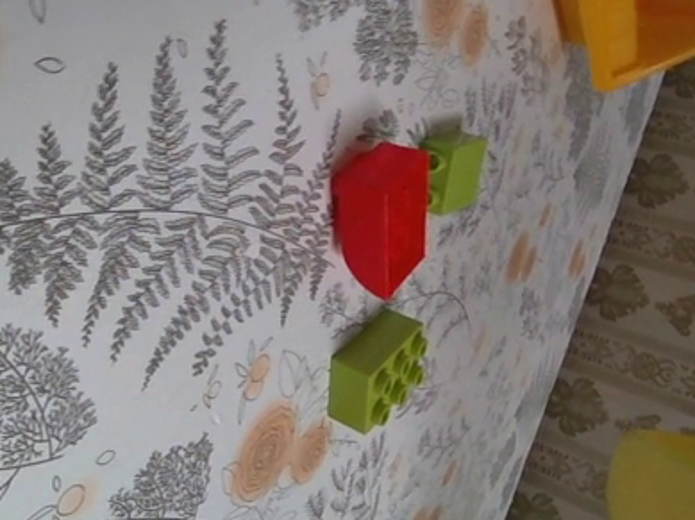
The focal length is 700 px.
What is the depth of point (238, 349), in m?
0.23
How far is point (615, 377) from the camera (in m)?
0.79
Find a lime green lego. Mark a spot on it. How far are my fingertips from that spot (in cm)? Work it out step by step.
Where the fingertips would meet: pixel (264, 466), depth ~ 9.4 cm
Lime green lego: pixel (377, 367), depth ~ 28.3 cm
Ahead = object depth - fingertip depth = 28.3 - 9.4 = 18.9 cm
Right of the fingertips ~ 5.0 cm
Down from the fingertips ~ 2.9 cm
Straight-line distance = sqrt(ahead**2 + right**2 + down**2) = sqrt(18.9**2 + 5.0**2 + 2.9**2) = 19.8 cm
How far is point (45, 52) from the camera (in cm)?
14.1
